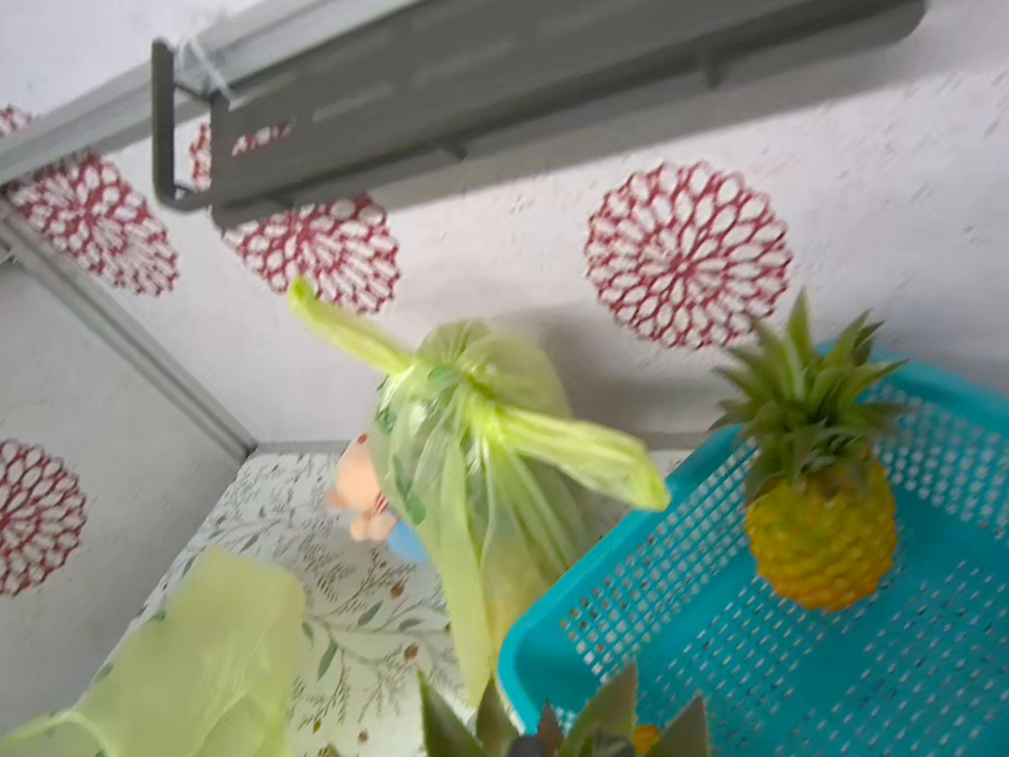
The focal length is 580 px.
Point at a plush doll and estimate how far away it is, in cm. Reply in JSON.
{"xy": [356, 494], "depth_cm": 61.7}
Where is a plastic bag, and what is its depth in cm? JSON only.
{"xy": [489, 465], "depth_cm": 38.5}
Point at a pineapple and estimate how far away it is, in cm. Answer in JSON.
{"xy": [819, 494], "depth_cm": 35.7}
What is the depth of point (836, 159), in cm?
39.5
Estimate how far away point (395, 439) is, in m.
0.406
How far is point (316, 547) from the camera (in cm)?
70.1
